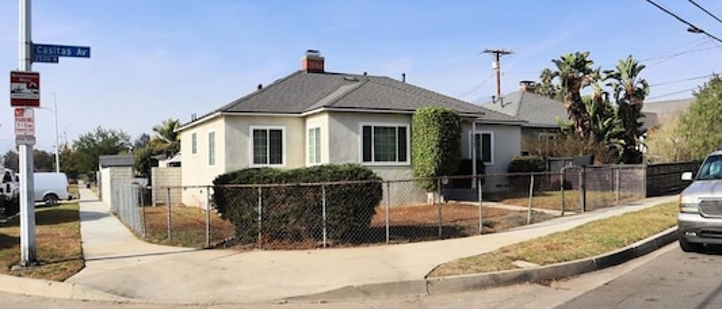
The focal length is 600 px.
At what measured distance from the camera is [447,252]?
31.9 ft

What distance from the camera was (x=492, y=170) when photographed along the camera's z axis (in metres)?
22.9

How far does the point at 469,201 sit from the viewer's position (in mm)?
19612

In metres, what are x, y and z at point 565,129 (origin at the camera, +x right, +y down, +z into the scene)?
(9.79, -1.20, 28.35)

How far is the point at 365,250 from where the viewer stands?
10201 mm

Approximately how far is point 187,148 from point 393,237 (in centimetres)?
1683

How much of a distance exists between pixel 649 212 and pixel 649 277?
7.20 meters

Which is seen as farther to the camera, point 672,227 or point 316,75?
point 316,75

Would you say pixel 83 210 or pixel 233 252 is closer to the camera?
pixel 233 252

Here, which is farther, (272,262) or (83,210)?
(83,210)

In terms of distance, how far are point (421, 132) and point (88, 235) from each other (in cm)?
1008

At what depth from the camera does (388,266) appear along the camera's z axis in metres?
8.63

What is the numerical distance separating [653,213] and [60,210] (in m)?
20.6

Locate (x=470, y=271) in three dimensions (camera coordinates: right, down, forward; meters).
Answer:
(1.46, 1.55, 7.92)

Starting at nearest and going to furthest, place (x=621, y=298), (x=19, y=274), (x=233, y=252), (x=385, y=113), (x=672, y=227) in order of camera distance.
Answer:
(x=621, y=298), (x=19, y=274), (x=233, y=252), (x=672, y=227), (x=385, y=113)

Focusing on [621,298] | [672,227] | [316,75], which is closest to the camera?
[621,298]

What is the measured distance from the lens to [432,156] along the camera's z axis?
62.0ft

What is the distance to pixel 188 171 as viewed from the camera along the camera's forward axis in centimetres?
2559

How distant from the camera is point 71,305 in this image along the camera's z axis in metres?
7.41

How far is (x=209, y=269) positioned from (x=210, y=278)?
662mm

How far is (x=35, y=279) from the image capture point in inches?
326

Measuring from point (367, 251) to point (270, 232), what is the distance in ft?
6.09

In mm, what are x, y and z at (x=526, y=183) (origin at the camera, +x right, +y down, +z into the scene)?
(6540, 1151, 23514)
